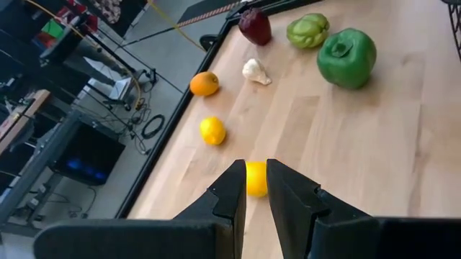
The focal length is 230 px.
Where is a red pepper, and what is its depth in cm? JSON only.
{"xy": [253, 22], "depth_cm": 53.7}
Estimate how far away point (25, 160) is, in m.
2.301
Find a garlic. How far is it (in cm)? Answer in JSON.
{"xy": [253, 71], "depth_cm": 49.5}
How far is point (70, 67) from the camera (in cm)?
277.5
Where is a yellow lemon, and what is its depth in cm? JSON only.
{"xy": [212, 126], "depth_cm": 45.7}
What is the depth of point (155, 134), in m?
2.373
